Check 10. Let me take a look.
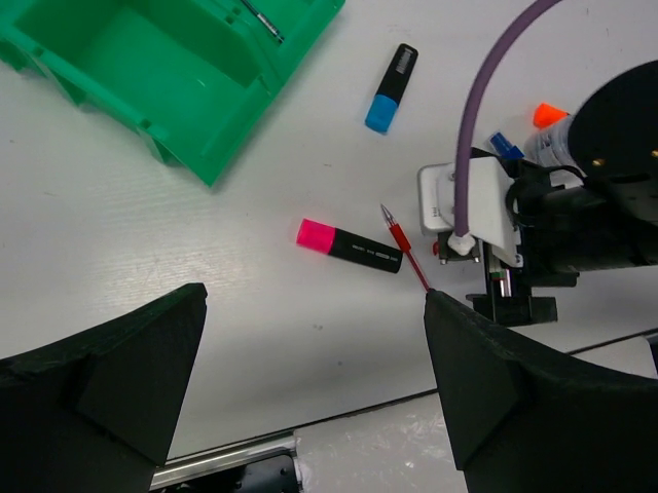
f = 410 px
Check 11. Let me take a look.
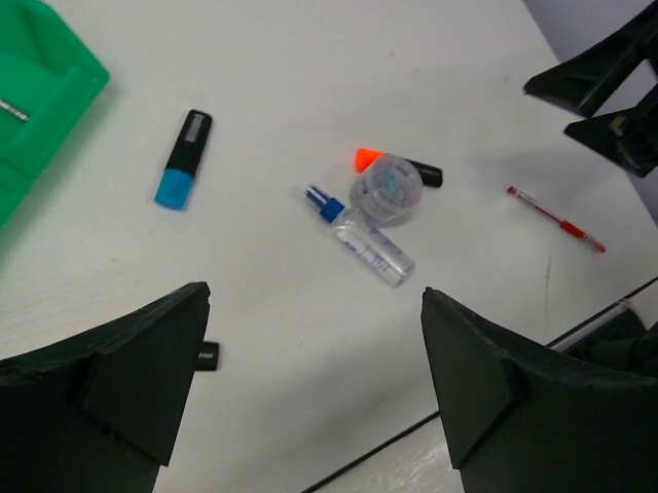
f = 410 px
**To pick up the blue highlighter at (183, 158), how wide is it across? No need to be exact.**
3 centimetres

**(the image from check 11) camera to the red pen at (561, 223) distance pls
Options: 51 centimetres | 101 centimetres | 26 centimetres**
51 centimetres

